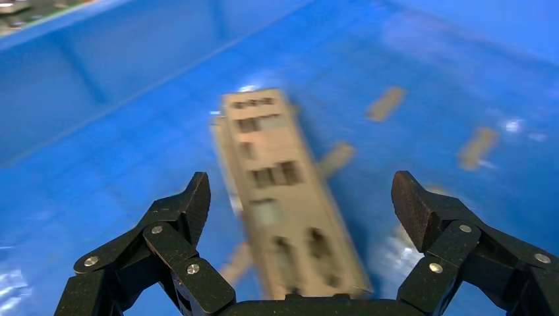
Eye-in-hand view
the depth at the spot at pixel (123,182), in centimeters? 19.2cm
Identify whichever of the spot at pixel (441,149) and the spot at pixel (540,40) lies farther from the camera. the spot at pixel (540,40)
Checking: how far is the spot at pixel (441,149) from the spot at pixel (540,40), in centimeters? 16.2cm
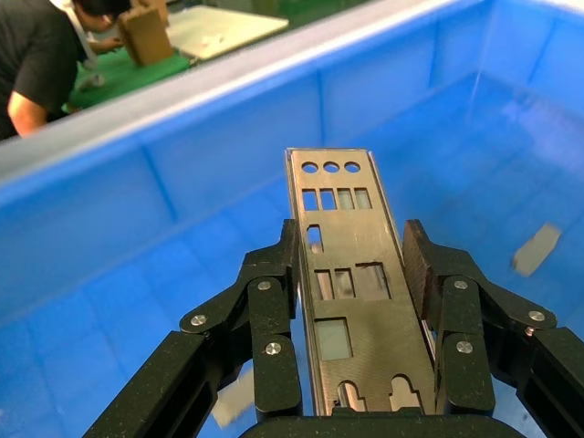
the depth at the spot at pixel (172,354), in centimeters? 9.6cm
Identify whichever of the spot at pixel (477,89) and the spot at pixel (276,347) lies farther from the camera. the spot at pixel (477,89)
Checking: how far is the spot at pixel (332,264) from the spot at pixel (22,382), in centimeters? 16.9cm
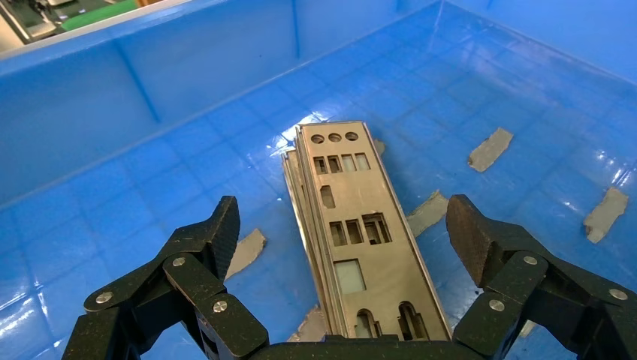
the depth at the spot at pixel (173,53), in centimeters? 19.7cm
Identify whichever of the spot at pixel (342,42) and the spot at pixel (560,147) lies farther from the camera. the spot at pixel (342,42)
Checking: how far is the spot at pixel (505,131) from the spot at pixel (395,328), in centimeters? 17.0cm
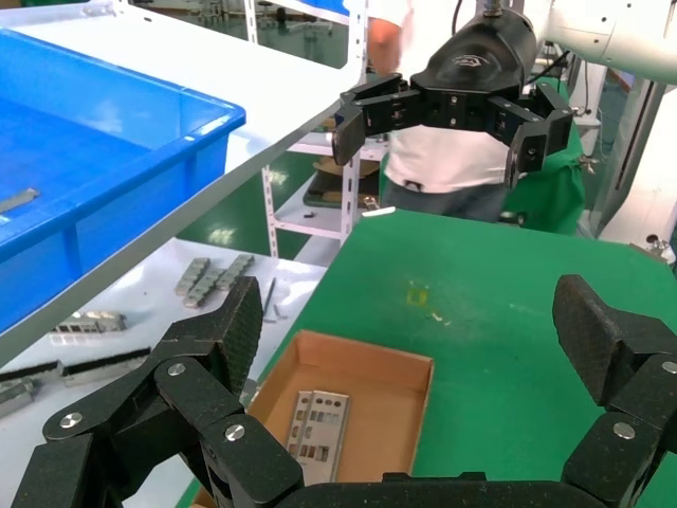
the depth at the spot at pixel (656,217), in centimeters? 170.4cm
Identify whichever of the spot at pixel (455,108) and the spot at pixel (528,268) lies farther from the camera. the spot at pixel (528,268)
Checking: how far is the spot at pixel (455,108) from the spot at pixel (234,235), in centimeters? 197.3cm
